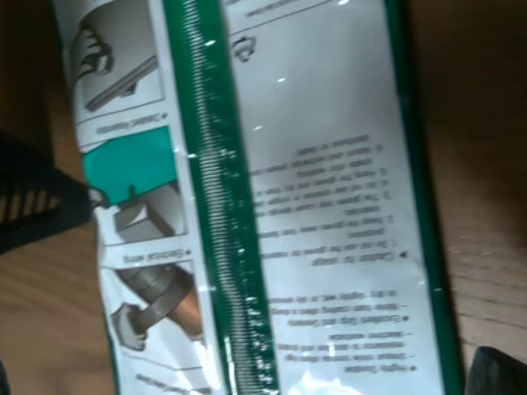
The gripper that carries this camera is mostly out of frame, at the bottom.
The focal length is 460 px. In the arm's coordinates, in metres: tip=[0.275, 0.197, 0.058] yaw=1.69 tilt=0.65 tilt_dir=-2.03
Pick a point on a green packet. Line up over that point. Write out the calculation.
Green packet: pixel (282, 328)
Where the gripper would land: (327, 324)
Error right in the image: about -0.014 m
Error up in the image: about -0.003 m
Image right, in the arm's axes = (cos(yaw), sin(yaw)) = (cos(1.69), sin(1.69)) = (-0.119, 0.993)
Image up, in the arm's axes = (-sin(yaw), cos(yaw)) = (-0.993, -0.119)
Move = error right * image right + error up * image up = -0.014 * (-0.119, 0.993) + (-0.003) * (-0.993, -0.119) = (0.005, -0.014) m
New position = tip + move = (0.275, 0.197) + (0.005, -0.014) = (0.280, 0.183) m
Length of the move = sqrt(0.005^2 + (-0.014)^2) = 0.015 m
Lined up already (within 0.02 m)? 0.015 < 0.02, so yes
